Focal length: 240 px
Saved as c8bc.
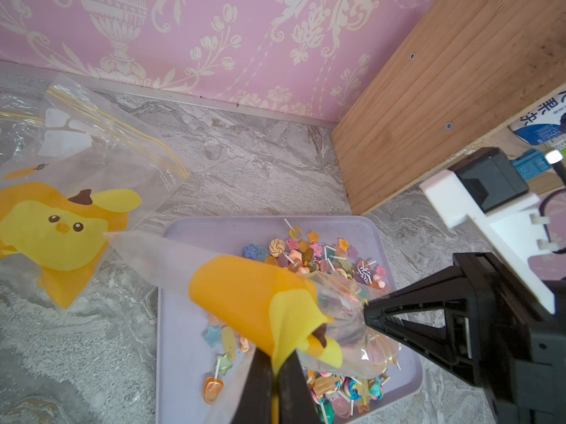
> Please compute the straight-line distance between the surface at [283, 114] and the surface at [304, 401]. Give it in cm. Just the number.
51.8
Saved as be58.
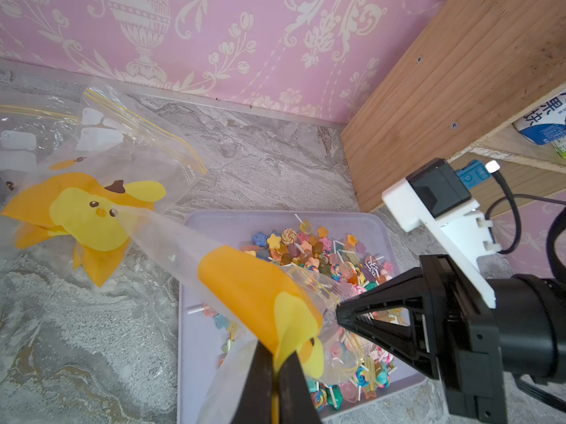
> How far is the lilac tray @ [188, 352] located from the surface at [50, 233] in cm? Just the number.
18.7
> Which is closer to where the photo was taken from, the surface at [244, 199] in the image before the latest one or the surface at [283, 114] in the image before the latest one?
surface at [244, 199] in the image before the latest one
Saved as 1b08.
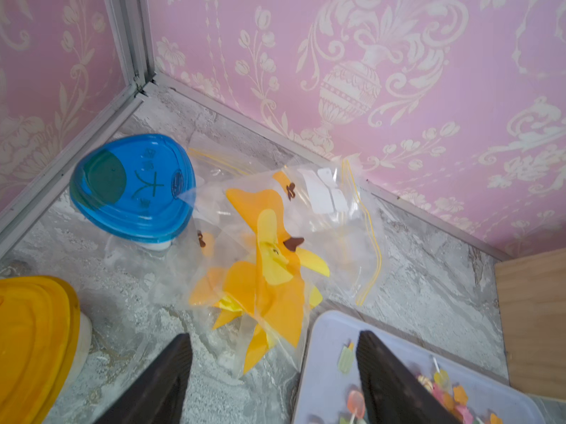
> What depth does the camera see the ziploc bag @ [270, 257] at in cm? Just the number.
17.2
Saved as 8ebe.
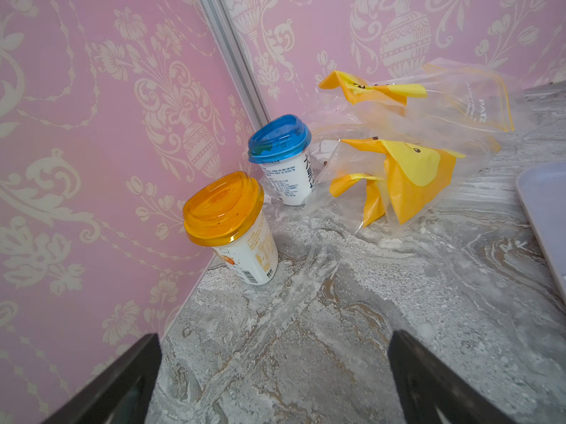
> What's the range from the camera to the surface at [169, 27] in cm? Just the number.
39.5
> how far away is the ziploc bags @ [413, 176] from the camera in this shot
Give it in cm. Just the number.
24.0
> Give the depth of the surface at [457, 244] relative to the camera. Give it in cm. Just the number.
24.1
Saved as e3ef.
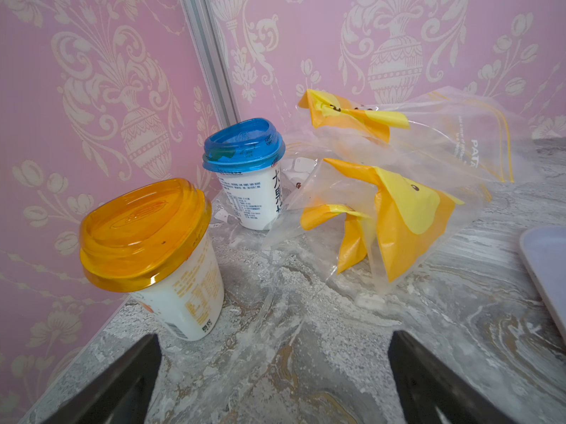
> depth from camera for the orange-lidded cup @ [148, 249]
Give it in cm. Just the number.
14.3
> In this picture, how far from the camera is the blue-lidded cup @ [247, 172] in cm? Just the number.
24.8
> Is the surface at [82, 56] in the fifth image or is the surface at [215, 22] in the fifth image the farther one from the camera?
surface at [215, 22] in the fifth image
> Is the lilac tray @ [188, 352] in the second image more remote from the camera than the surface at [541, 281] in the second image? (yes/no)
Yes.
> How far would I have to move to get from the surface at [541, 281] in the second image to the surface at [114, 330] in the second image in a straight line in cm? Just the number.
38.4
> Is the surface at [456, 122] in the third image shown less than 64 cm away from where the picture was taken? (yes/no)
Yes.
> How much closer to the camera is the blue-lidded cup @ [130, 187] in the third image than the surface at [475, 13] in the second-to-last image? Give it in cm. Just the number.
17.4
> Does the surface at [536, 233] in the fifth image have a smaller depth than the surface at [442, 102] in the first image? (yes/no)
Yes.
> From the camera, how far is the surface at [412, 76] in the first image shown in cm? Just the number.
36.4
